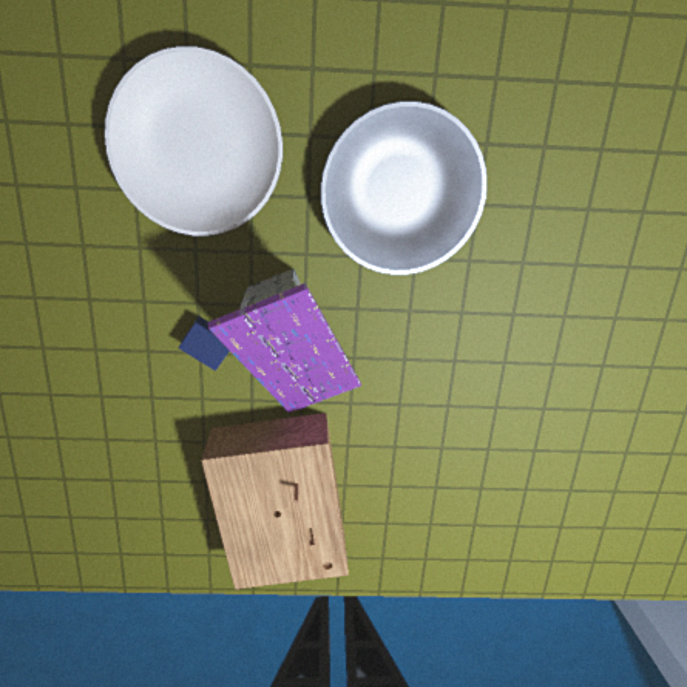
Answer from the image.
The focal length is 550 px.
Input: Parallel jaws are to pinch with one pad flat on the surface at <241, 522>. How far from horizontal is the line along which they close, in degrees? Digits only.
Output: 90
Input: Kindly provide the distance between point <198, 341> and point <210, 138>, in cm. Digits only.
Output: 17.3
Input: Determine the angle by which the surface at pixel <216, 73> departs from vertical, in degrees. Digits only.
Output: 48
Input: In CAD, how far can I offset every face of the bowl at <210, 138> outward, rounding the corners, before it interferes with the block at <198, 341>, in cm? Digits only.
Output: 7.8
